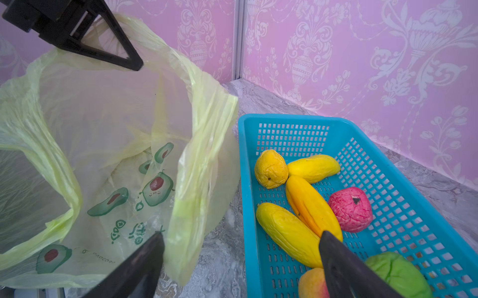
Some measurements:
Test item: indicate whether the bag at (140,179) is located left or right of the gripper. left
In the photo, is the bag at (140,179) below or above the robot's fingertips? above
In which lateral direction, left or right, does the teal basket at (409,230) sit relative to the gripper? right
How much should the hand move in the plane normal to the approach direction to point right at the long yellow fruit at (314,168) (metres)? 0.155 m to the right, 0.107 m down
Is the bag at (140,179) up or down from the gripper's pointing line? down
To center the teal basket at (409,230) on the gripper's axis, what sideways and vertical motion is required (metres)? 0.247 m to the right, 0.125 m down
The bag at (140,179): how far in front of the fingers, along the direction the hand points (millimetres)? ~226 mm
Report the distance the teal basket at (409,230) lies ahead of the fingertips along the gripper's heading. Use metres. ~0.100 m
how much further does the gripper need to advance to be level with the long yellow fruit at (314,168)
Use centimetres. ~22.3 cm
